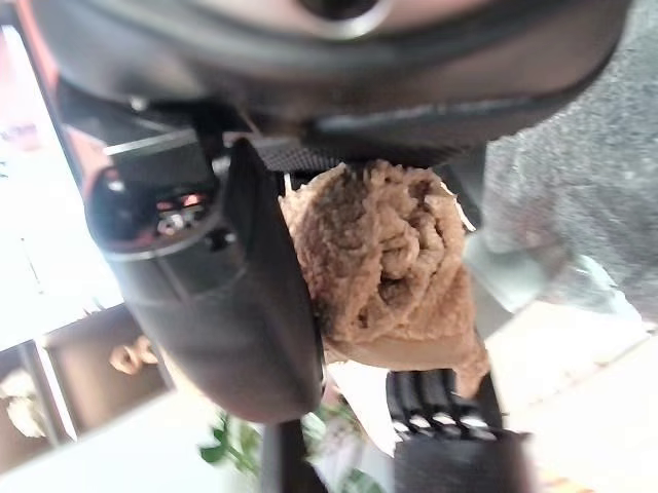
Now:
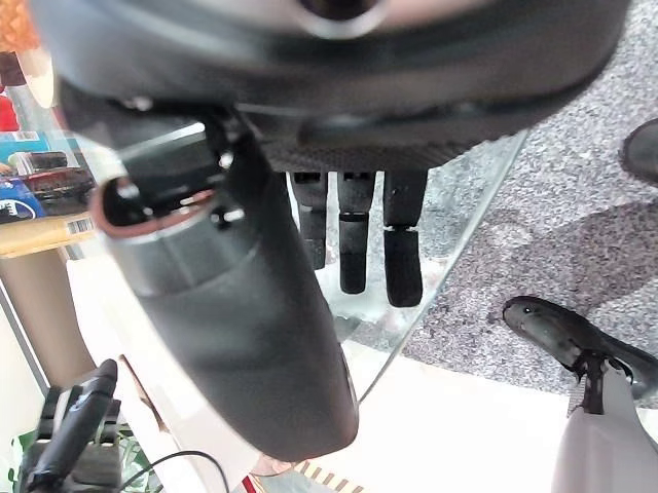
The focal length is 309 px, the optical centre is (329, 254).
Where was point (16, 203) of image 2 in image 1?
hidden
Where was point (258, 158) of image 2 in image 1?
on the gripper
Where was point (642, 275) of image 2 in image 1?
out of view
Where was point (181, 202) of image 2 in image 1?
moved
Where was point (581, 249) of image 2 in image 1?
out of view
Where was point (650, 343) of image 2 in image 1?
out of view
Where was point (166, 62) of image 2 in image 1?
on the gripper
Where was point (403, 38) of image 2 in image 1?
on the gripper
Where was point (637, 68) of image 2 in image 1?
out of view
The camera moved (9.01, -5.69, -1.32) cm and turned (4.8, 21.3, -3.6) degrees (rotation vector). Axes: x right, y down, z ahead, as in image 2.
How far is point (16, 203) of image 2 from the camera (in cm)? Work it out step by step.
Same point in image 1: hidden, so can't triangulate
Estimated depth ≈ 41.3 cm
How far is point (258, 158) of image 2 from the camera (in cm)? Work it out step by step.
Same point in image 1: it moves with the camera, so can't triangulate
Estimated depth ≈ 5.6 cm
